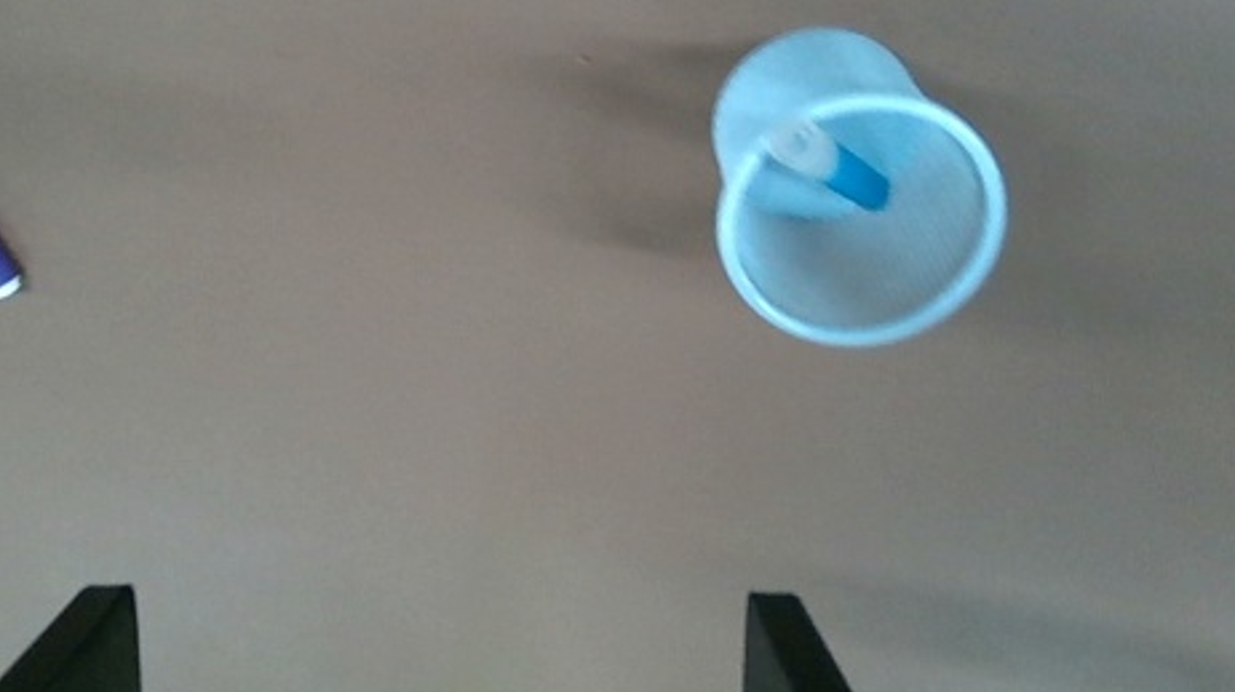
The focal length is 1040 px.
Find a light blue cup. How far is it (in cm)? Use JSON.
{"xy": [928, 199], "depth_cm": 38.6}
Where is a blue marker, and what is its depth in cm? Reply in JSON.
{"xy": [835, 169], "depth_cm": 32.8}
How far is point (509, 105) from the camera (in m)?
0.430
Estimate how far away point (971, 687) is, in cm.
54.9
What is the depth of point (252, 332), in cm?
49.2
